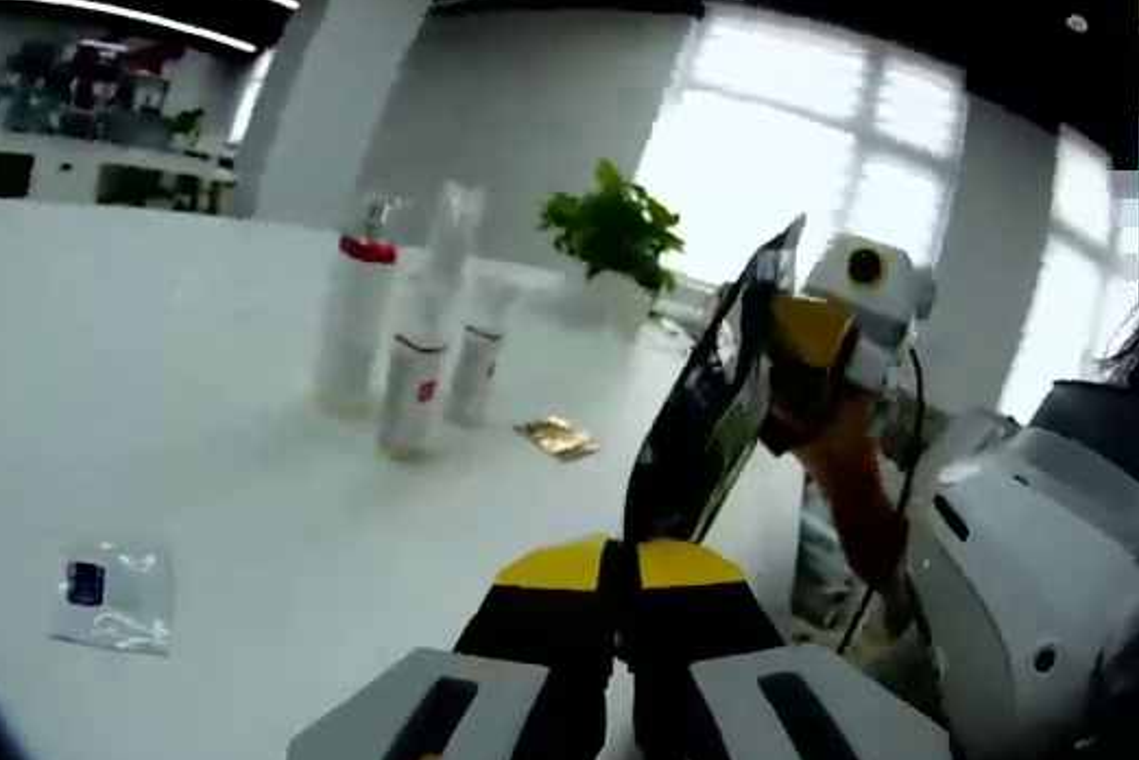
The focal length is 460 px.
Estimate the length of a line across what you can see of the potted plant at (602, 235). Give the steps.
Real span ≈ 37.1 cm
Edge pixels: (555, 194), (666, 289)
Span in the image = sqrt((666 - 555)^2 + (289 - 194)^2) = 146 px
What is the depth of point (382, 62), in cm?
238.9
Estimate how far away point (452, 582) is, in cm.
19.9
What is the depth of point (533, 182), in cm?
283.8
